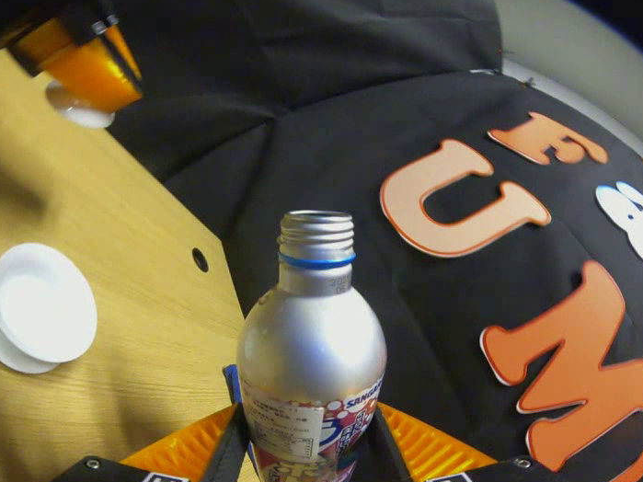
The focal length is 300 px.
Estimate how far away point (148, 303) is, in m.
0.339
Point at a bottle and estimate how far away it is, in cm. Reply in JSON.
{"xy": [314, 338], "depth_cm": 9.0}
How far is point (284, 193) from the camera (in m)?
0.636
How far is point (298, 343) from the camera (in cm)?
8.9
